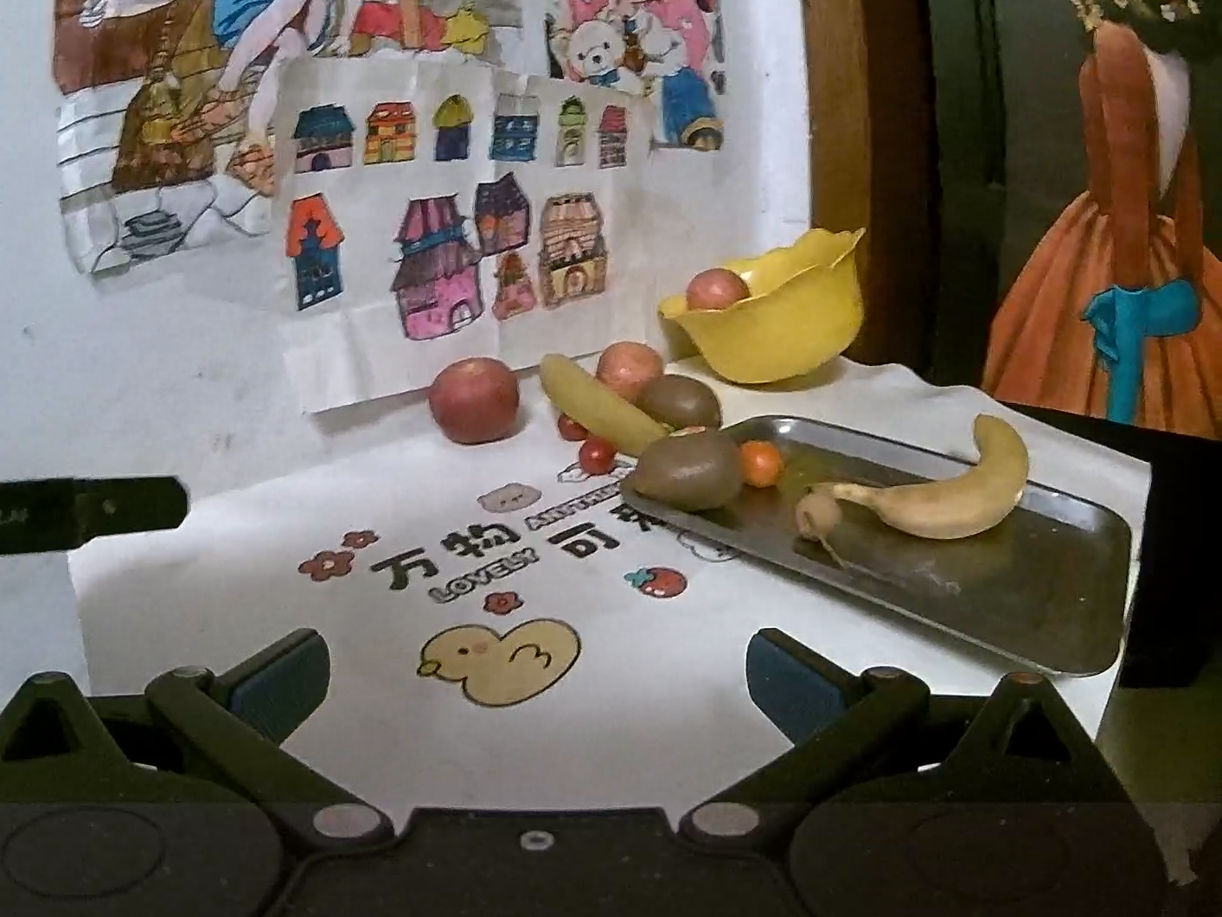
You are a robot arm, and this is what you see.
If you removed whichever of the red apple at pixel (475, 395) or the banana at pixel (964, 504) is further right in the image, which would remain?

the red apple

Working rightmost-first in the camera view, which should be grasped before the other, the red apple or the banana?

the banana

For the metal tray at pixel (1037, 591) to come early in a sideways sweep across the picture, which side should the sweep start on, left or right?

right

